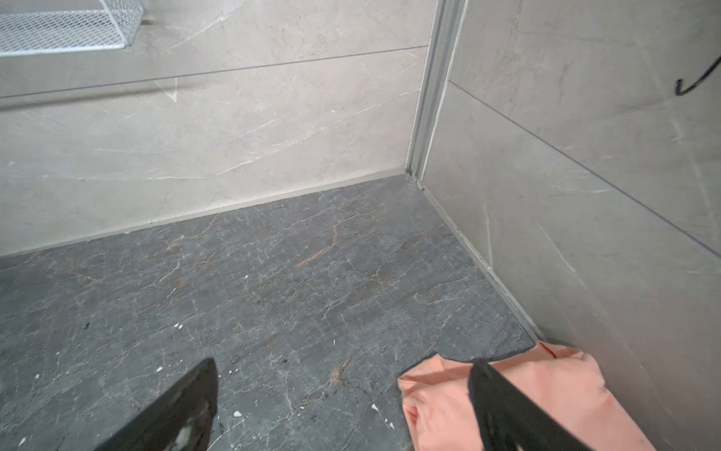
Along the gripper's forward direction, how far do the fingertips have left to the peach shirt located at (440, 406) in inches? 4.0 inches ahead.
Compute the x-y correction (end-effector frame, no approach) needed to point the gripper at the peach shirt located at (440, 406). I need it in inches. Go 4.3 inches to the right and 8.0 inches down.
